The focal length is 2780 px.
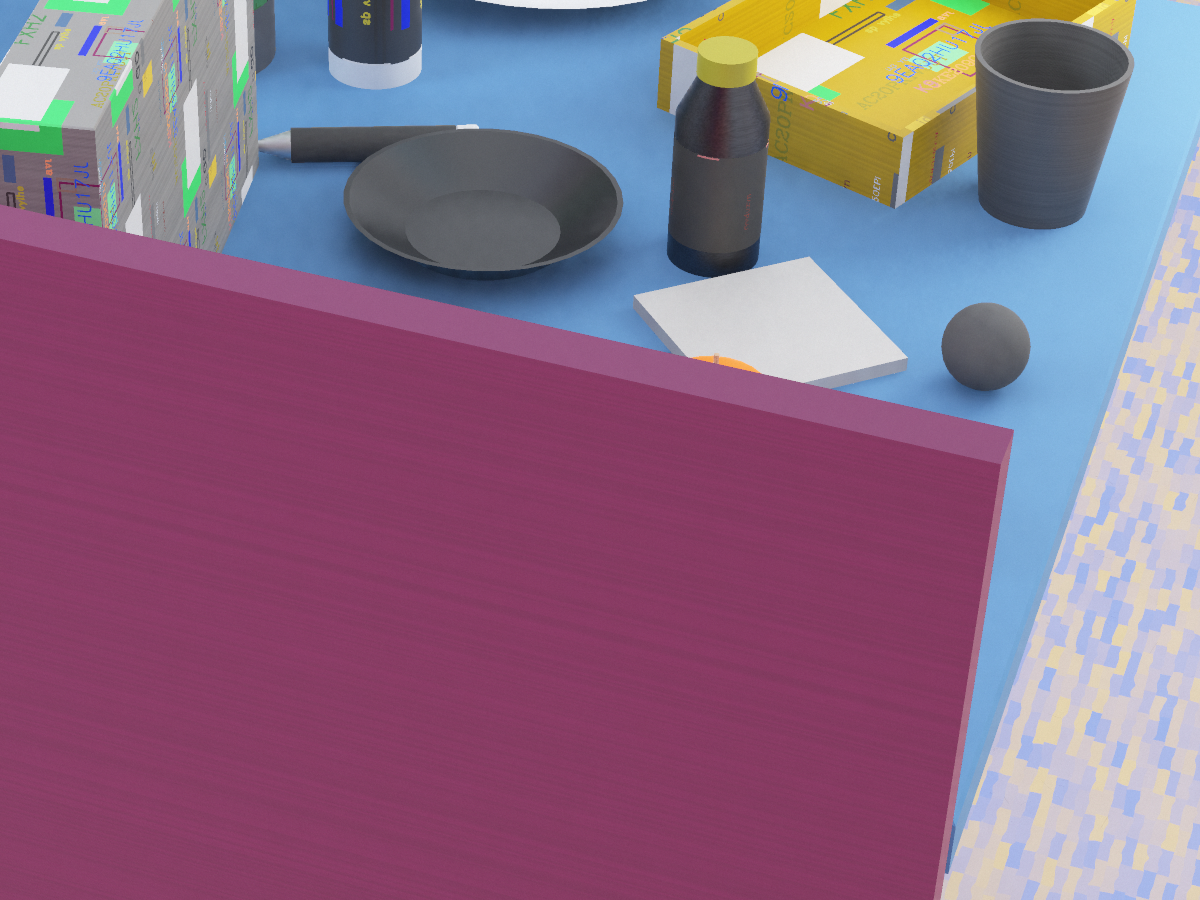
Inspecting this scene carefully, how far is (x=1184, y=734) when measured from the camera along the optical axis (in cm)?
211.6

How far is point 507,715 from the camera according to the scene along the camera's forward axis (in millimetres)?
989

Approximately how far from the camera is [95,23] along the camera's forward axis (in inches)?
48.23

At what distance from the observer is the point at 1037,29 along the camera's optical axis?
4.865 ft

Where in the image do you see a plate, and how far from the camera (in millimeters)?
(483,201), 1470 millimeters

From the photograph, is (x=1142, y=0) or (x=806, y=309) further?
(x=1142, y=0)

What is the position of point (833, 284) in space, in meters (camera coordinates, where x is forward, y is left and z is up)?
(1.411, -0.118, 0.084)

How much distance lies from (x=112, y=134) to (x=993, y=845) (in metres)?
1.051

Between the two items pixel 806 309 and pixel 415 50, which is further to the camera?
pixel 415 50

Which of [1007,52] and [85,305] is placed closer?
[85,305]

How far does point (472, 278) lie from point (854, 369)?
0.669 ft

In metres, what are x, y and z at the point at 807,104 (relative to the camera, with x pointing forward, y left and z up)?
(1.496, -0.112, 0.186)

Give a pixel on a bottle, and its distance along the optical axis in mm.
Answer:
(719,163), 1386 mm

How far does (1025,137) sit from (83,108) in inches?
20.37

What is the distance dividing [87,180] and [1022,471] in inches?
17.73

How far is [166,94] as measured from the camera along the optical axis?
4.165 feet

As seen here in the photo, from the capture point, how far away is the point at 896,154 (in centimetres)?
147.2

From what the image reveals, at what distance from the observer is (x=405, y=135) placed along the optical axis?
1497mm

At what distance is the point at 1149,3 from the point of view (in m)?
1.703
